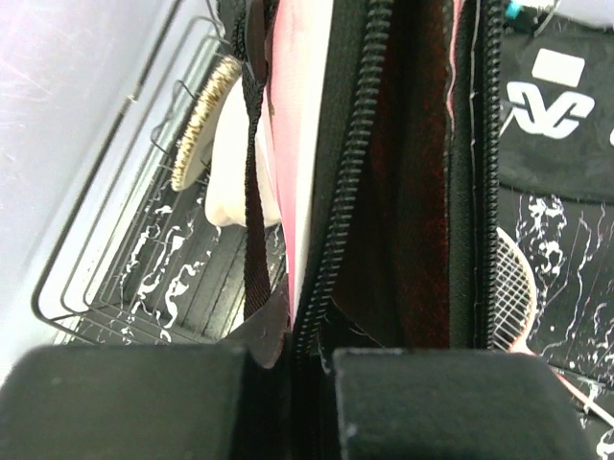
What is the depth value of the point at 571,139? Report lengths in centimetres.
About 49.2cm.

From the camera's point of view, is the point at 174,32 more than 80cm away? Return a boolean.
False

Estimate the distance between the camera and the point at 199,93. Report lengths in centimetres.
About 48.5cm.

